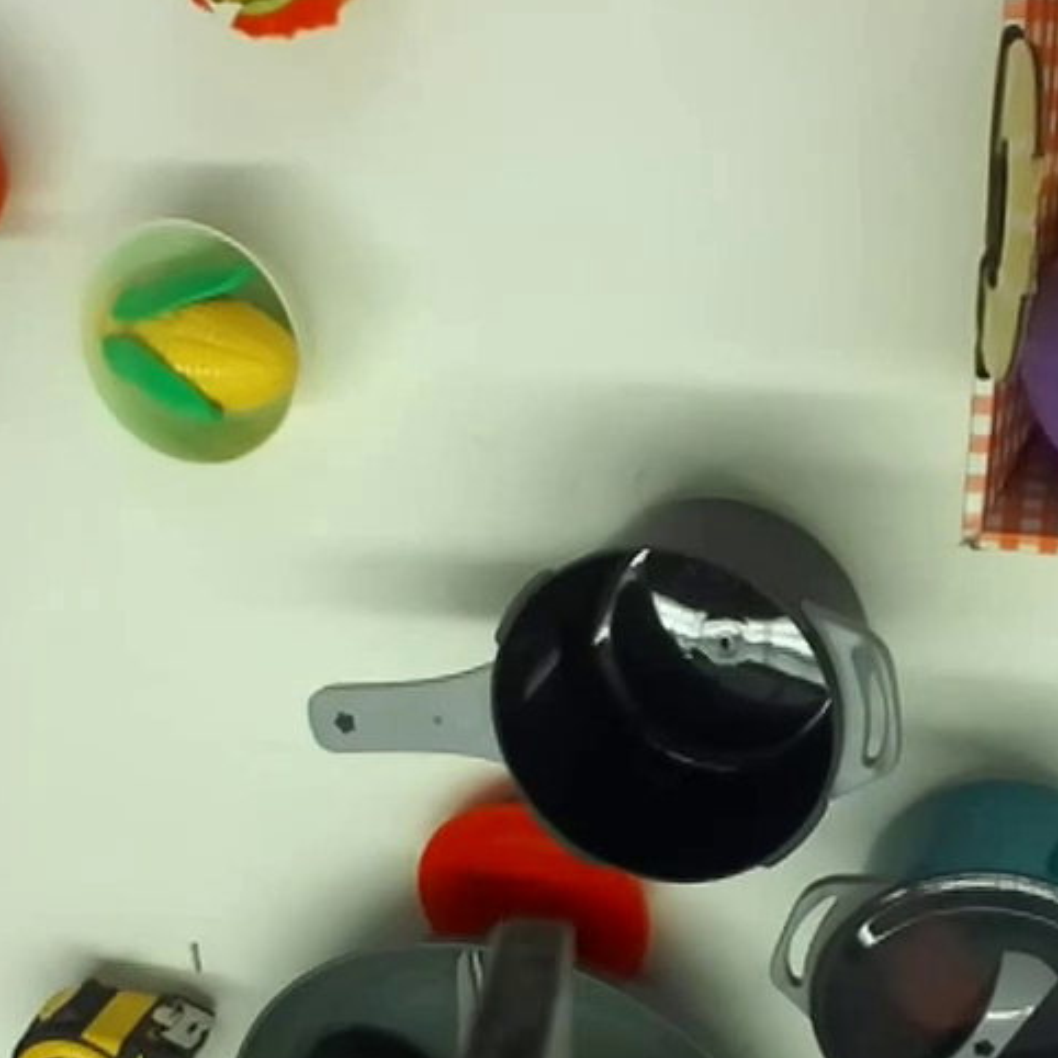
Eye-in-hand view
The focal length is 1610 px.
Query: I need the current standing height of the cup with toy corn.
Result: 5.3 cm
